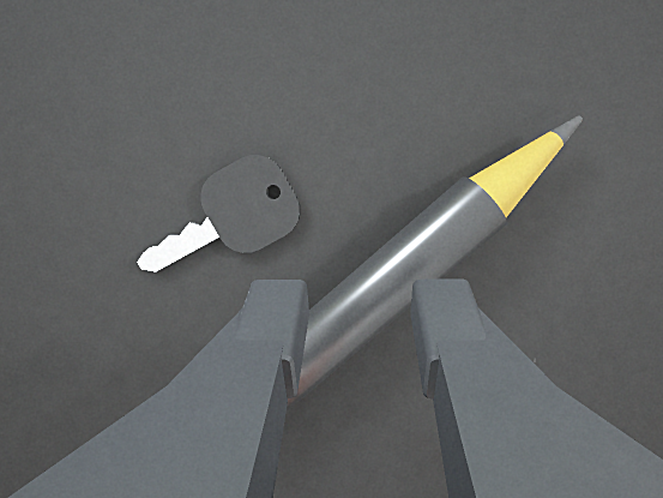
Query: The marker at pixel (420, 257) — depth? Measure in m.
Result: 0.104
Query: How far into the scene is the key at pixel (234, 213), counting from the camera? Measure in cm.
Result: 11.7
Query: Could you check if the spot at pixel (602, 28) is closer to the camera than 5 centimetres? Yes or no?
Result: no
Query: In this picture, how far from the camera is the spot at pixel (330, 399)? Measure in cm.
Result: 12.8
